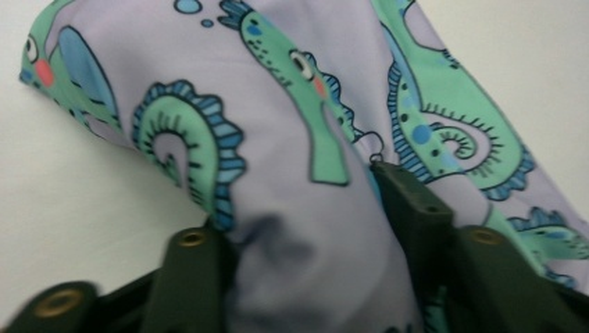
[request] Need to know how much deeper pixel x=463, y=32 is than pixel x=356, y=290. In centimeters, please. Leave out the unit.
[reply] 10.5
[request] Okay, pixel x=349, y=179 versus pixel x=557, y=120: which one's closer to the camera?
[reply] pixel x=349, y=179
[request] Give me the range from the camera to pixel x=192, y=33. In centimeters, please. Leave out the unit.
[reply] 7.4
[request] I want to know how far pixel x=239, y=92 is from pixel x=349, y=179. In centimeters, please. Leave out the unit.
[reply] 3.3
[request] how far away is pixel x=463, y=32 from pixel x=192, y=33
In centimeters, please. Leave out the unit.
[reply] 16.1
